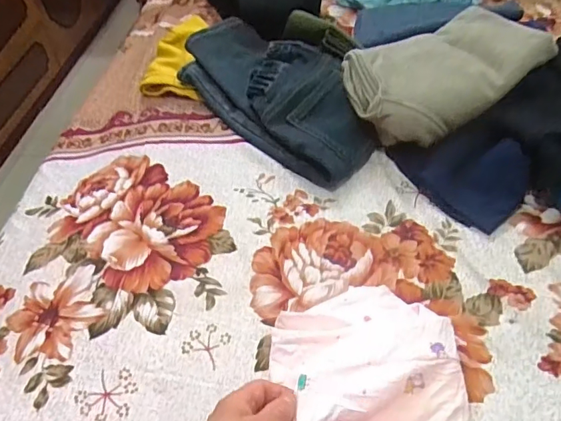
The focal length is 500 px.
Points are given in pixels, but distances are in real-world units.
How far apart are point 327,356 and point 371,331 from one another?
0.166 ft

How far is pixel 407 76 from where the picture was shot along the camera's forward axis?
68.7 centimetres

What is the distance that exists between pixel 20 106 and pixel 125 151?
995 millimetres

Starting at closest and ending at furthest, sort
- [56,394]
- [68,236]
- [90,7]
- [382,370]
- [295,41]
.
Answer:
[382,370] < [56,394] < [68,236] < [295,41] < [90,7]

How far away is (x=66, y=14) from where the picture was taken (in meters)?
1.68

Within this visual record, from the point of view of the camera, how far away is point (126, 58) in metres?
0.93

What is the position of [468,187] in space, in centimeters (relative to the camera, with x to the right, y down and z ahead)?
(24.5, -3.0, 64.9)

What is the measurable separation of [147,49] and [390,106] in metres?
0.49

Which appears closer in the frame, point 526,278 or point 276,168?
point 526,278

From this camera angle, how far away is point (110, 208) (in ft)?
2.20

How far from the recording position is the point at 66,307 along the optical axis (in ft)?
1.88

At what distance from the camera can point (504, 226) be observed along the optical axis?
60.2 centimetres

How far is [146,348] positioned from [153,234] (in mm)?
156

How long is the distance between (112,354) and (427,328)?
327mm

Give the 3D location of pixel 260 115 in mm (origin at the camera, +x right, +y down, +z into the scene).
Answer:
(-30, -138, 726)

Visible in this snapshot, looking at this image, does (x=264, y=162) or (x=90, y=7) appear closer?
(x=264, y=162)

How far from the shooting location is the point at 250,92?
2.478 feet

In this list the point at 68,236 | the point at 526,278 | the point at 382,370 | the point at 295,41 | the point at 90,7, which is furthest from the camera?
the point at 90,7

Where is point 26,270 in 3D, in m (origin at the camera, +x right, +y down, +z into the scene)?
(-0.318, 0.075, 0.622)

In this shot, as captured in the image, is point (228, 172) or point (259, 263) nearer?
point (259, 263)

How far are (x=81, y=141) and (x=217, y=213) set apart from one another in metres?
0.30

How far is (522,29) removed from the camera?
2.204 feet

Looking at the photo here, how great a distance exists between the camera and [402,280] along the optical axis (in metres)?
0.57
